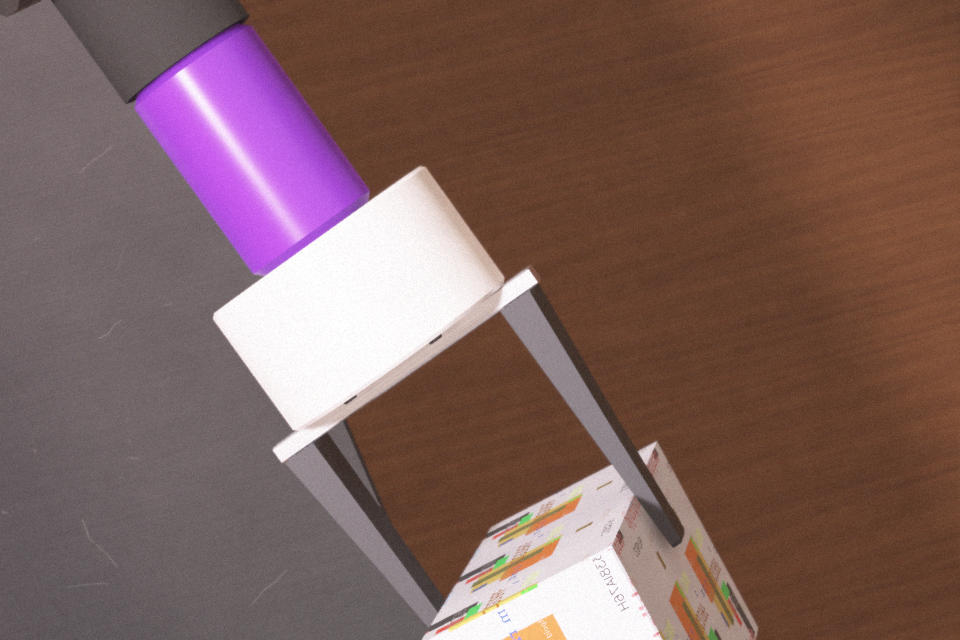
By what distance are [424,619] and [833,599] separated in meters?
1.034

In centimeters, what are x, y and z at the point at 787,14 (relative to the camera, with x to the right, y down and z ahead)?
(21.8, -21.7, 243.7)

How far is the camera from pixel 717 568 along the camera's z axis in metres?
1.186

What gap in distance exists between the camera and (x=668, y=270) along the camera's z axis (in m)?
2.284

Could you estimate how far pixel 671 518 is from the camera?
1.109m

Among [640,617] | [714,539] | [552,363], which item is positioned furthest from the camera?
[714,539]

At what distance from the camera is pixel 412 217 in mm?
1085

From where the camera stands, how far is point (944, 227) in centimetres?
231.7

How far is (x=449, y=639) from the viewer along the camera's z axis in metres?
1.035

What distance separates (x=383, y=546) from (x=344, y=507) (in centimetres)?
1.8

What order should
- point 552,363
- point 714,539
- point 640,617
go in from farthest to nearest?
point 714,539 > point 552,363 > point 640,617

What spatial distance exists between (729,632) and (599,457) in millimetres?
1040

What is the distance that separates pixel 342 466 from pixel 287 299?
7.5cm

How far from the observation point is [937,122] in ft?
7.801

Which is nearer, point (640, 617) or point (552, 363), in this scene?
point (640, 617)

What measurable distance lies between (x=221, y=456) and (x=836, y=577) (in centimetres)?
89.1

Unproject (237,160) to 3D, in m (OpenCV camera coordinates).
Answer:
(-0.077, -0.051, 1.090)

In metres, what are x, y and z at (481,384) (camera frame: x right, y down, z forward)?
(0.001, 0.042, 2.217)

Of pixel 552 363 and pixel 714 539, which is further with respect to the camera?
pixel 714 539

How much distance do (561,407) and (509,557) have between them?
1094 millimetres

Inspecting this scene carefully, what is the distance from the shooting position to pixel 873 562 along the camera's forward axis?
214.1 cm

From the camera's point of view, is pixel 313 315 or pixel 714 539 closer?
pixel 313 315

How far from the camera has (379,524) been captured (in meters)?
1.121
